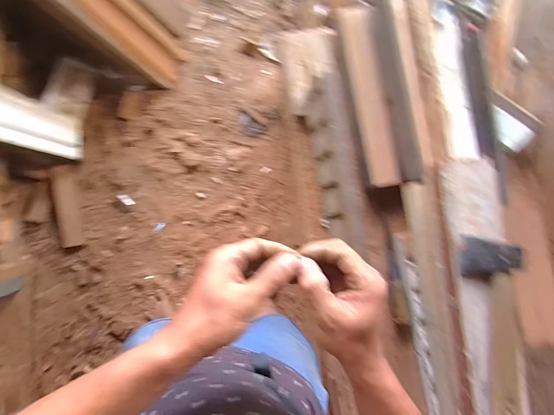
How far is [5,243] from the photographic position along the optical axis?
40.65 inches

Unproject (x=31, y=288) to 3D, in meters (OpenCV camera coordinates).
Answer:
(-0.973, 0.322, 1.205)

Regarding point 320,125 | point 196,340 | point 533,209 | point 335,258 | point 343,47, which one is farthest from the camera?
point 533,209

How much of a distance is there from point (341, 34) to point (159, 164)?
2.877 feet

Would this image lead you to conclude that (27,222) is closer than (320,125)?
No

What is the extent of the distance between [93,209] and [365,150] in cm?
111.7

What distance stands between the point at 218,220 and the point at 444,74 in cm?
96.1

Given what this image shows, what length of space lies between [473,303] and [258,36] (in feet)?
4.31

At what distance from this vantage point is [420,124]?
70.2 cm

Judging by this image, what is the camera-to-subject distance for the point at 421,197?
2.228 ft

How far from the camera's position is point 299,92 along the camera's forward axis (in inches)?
29.23

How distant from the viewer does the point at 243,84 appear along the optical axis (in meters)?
1.36

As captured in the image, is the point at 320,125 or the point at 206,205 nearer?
the point at 320,125

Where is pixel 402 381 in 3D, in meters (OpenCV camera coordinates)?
(0.311, 0.432, 0.752)

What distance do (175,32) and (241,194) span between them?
0.72m

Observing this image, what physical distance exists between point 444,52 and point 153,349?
940mm

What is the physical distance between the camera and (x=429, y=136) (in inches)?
27.45

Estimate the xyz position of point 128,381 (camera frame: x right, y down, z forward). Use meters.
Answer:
(-0.120, 0.140, 0.243)

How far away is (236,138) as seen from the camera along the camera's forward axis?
1363 mm

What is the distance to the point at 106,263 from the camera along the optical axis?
4.258 feet

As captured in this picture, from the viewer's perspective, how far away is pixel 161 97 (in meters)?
1.29

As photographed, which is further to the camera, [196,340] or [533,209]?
[533,209]

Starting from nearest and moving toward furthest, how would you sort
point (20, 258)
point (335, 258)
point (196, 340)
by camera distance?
1. point (196, 340)
2. point (335, 258)
3. point (20, 258)
